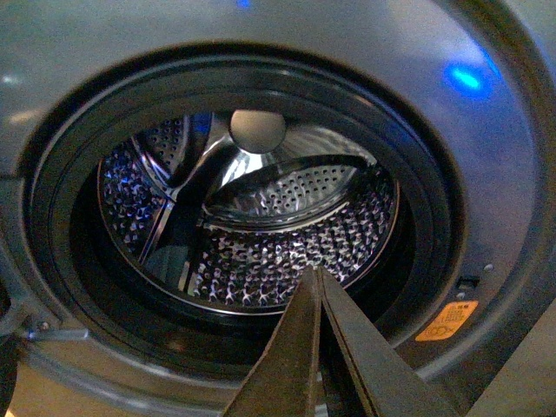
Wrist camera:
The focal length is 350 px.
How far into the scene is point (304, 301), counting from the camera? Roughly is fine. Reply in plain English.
Estimated at 8 cm.

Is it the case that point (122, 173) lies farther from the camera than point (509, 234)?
Yes.

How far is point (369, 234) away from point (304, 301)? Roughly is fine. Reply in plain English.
That's roughly 60 cm.

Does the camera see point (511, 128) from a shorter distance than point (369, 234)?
Yes.

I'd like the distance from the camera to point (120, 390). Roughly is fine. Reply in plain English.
Point (120, 390) sits about 40 cm away.

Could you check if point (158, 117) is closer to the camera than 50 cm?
Yes.

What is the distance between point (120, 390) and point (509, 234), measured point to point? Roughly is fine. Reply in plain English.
Roughly 43 cm in a straight line.

